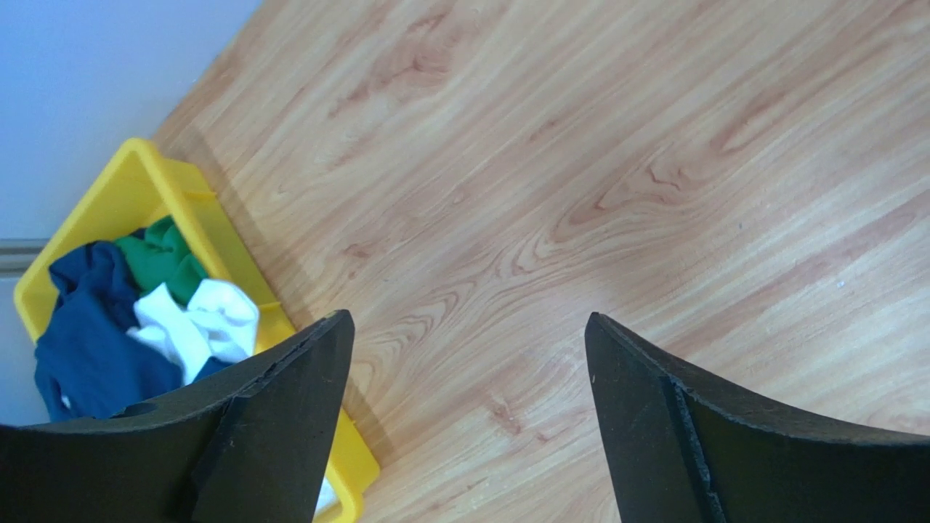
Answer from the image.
How much does the wrist need to advance for the fingertips to be even with the cloth at (163, 262)?
a. 11.5 inches b. 21.0 inches c. 6.3 inches d. 3.4 inches
Answer: c.
How far apart sideways are the gripper tips and the cloth at (163, 262), and in what direction?
a. 9.8 inches right b. 9.8 inches left
Answer: b.
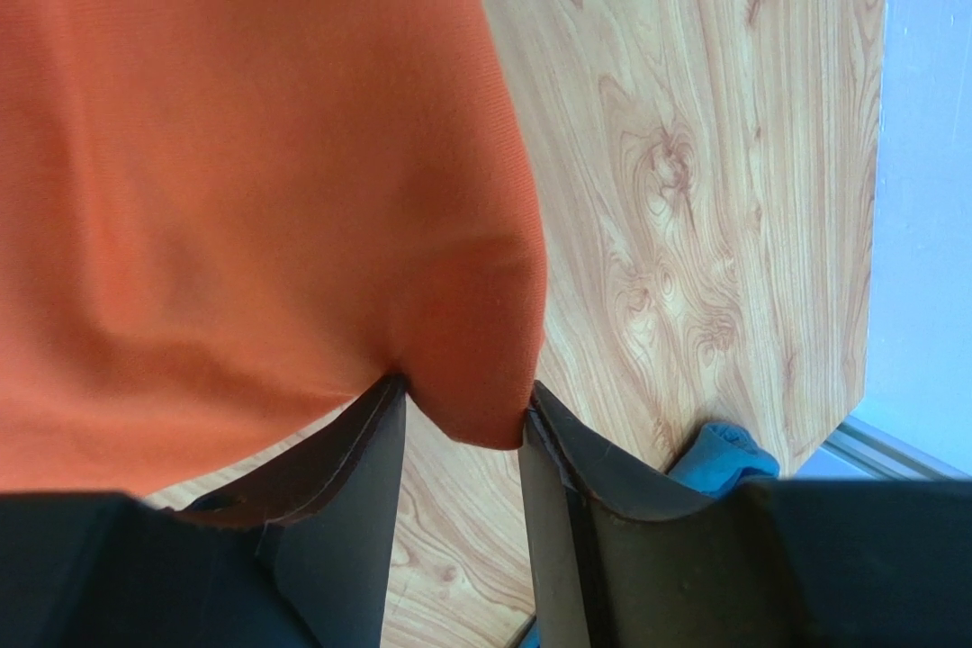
How much does the wrist need to advance for the fingertips to be even with the orange cloth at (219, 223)?
a. 0.6 inches b. 1.1 inches
Answer: b.
How far apart sideways are the gripper tips and the orange cloth, and in what direction?
a. 2.3 inches right b. 2.3 inches left
Answer: b.
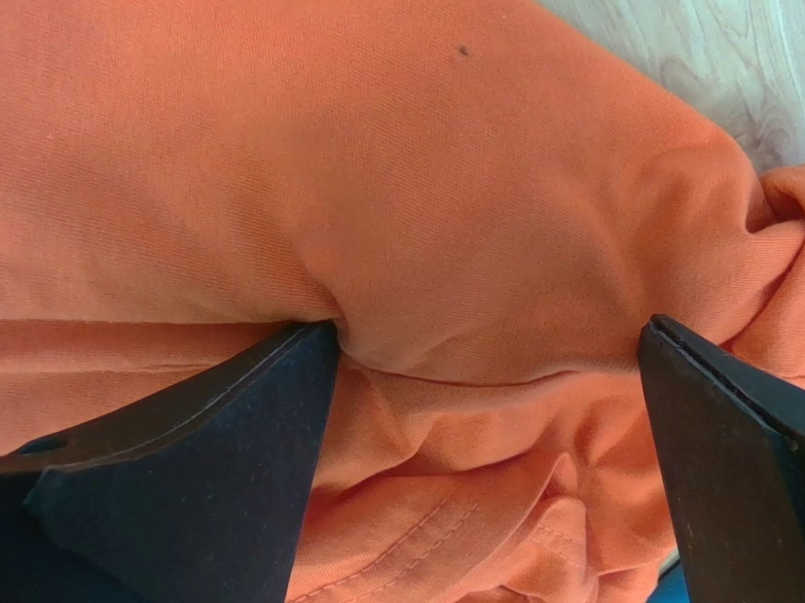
How much does the wrist need to advance for the fingertips to be even with the orange cloth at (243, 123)?
Answer: 0.5 inches.
How far apart sideways are the gripper tips and the orange cloth, and in what direction?
a. 1.8 inches left b. 1.8 inches right
Answer: a.
